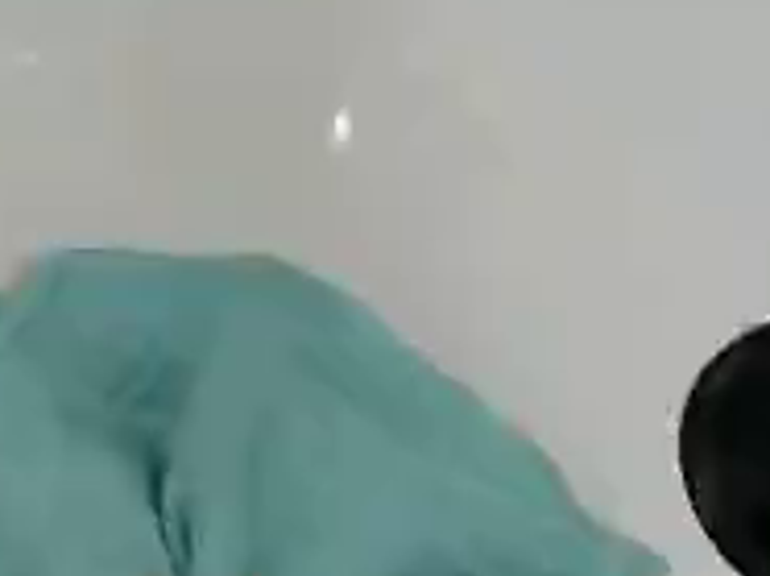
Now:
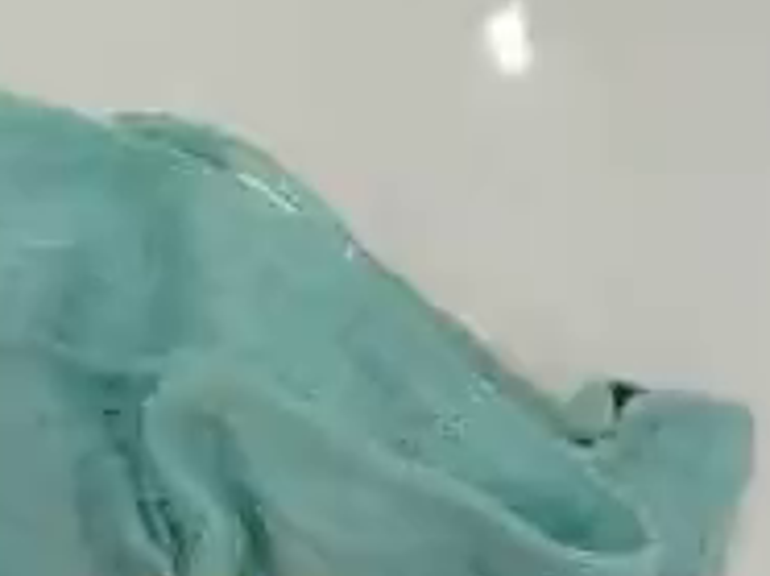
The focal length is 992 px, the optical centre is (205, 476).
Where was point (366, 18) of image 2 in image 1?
out of view
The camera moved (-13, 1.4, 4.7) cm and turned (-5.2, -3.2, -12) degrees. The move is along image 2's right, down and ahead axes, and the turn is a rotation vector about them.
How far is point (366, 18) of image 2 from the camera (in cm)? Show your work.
Same point in image 1: out of view, so can't triangulate
Depth ≈ 24.0 cm
